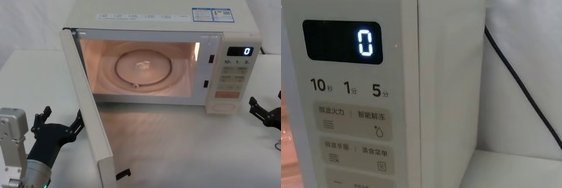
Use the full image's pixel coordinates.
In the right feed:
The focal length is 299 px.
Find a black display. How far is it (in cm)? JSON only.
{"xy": [342, 43], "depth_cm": 17.7}
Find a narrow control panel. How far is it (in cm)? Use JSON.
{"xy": [350, 126], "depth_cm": 20.1}
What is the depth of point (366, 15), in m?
0.166
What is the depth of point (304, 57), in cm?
19.0
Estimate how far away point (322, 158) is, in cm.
22.2
